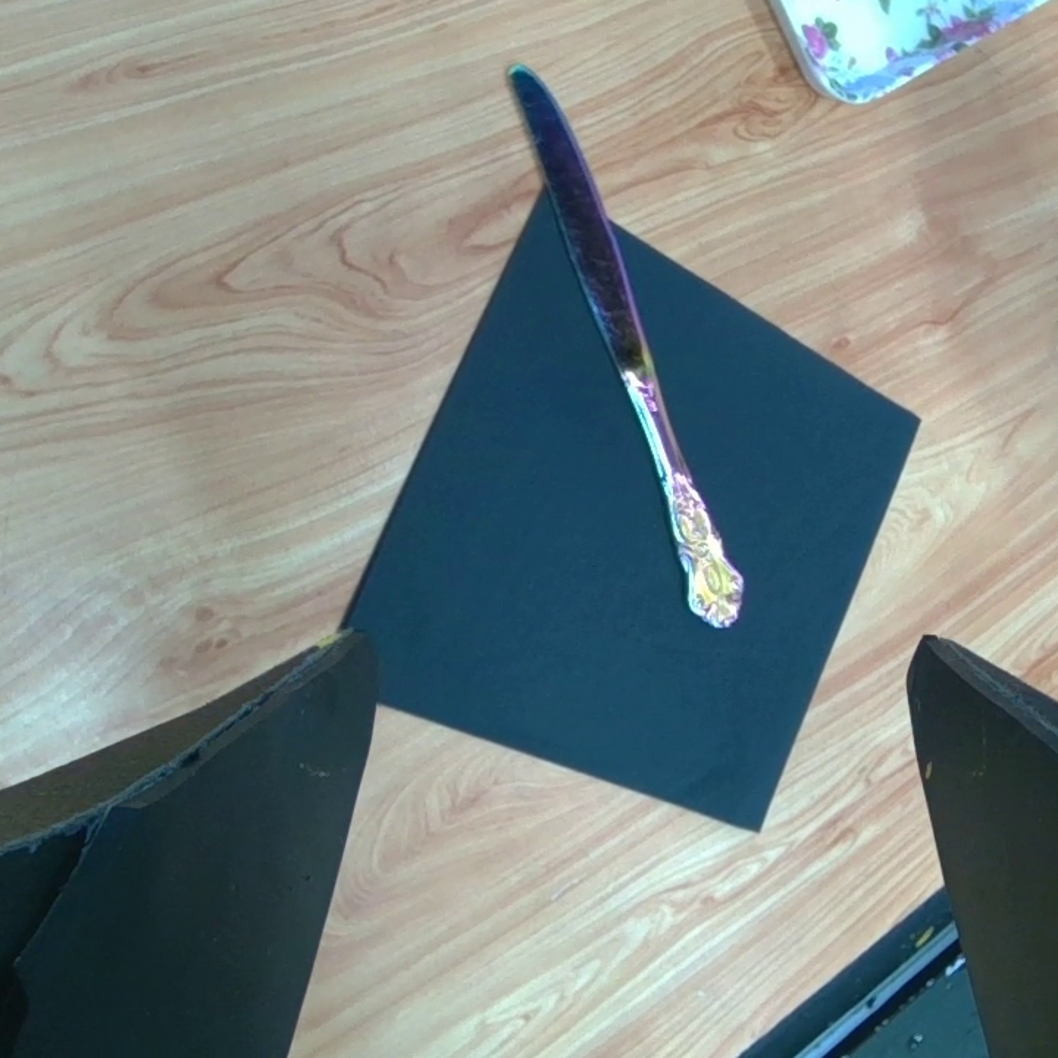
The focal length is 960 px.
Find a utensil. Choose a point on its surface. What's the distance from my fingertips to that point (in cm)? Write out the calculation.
Where the fingertips would meet: pixel (642, 660), depth ≈ 14.9 cm
Utensil: pixel (714, 585), depth ≈ 39.6 cm
Forward = object depth − fingertip depth = 39.6 − 14.9 = 24.7 cm
Right of the fingertips ≈ 2.9 cm
Down from the fingertips ≈ 0.1 cm
Straight-line distance = √(forward² + right² + down²) = √(24.7² + 2.9² + 0.1²) = 24.9 cm
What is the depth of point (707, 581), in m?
0.40
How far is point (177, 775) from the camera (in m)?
0.09
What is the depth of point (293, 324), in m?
0.32
